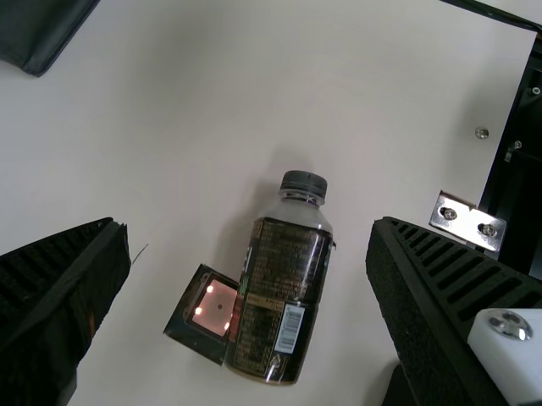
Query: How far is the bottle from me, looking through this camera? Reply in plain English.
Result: The bottle is at a depth of 239 mm.
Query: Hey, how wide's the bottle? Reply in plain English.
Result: The span of the bottle from edge to edge is 62 mm.
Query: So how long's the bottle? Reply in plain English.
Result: The longest visible dimension of the bottle is 159 mm.
